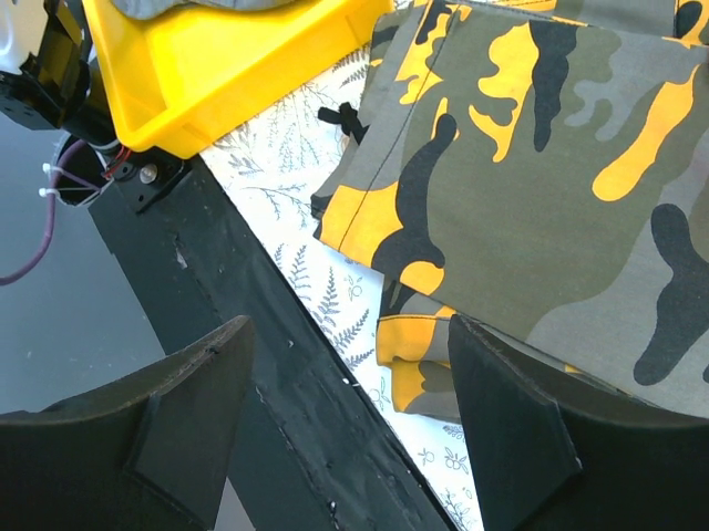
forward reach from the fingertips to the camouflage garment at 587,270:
7 cm
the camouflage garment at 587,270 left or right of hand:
right
